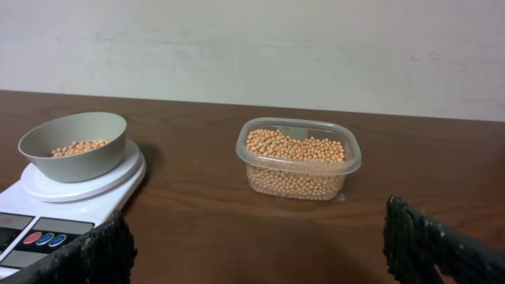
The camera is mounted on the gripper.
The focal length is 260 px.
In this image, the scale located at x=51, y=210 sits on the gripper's left.
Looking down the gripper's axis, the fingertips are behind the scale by 16.3 cm.
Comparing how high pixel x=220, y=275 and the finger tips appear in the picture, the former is lower.
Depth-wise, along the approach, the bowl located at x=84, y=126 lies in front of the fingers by 28.0 cm.
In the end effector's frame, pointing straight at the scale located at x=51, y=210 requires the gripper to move down.
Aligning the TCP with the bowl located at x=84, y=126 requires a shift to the left.
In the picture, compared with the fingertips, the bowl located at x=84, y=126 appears higher.
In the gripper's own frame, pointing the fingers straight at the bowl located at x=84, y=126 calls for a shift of 24.8 cm left and 6.7 cm down.
